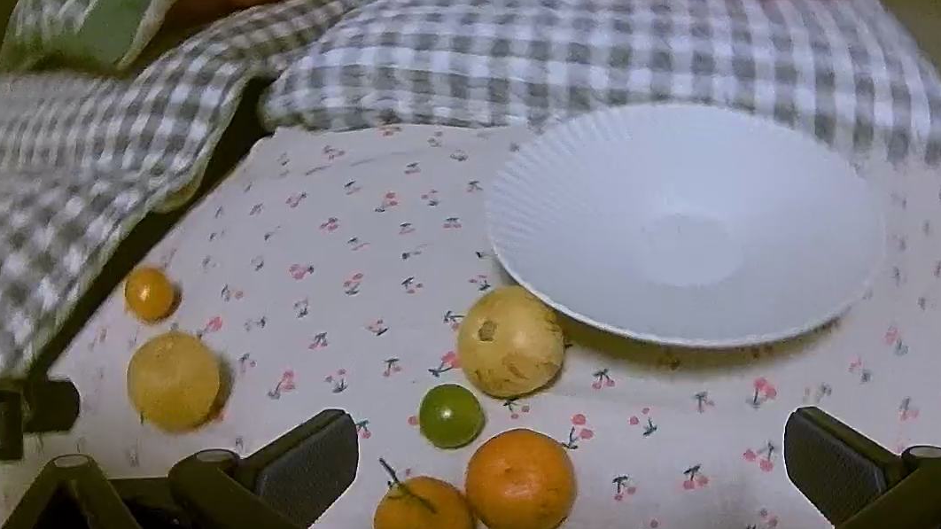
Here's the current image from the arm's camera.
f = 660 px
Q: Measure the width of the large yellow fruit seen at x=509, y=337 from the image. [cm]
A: 4.8 cm
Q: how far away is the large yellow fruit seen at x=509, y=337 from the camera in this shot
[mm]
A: 282 mm
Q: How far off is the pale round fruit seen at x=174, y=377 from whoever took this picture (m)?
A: 0.271 m
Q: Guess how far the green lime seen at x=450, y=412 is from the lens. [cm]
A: 27.3 cm
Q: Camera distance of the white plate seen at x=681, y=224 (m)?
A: 0.383 m
